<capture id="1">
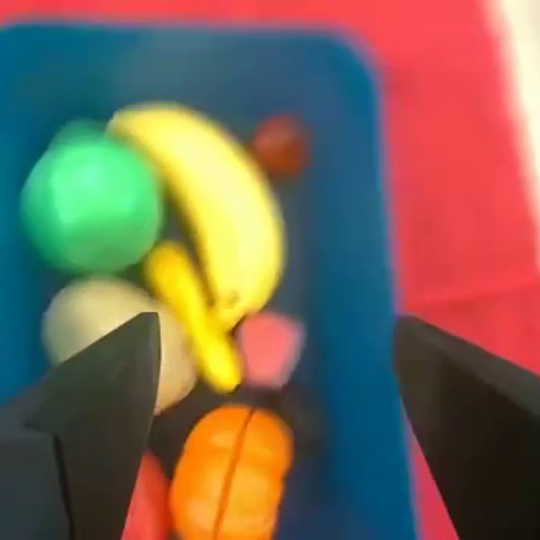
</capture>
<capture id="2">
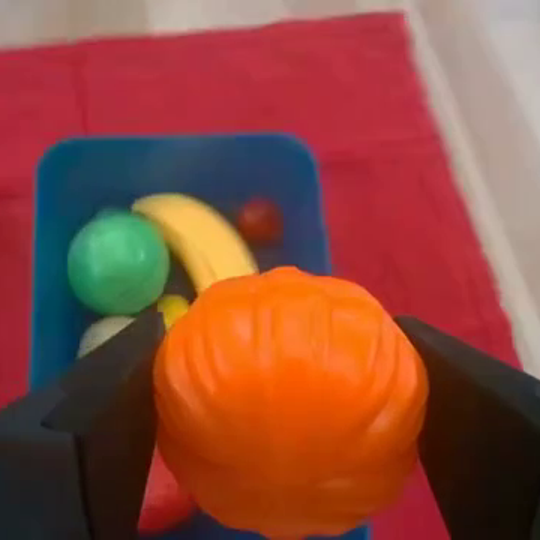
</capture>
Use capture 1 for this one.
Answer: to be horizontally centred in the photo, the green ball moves right.
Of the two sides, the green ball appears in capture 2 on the left.
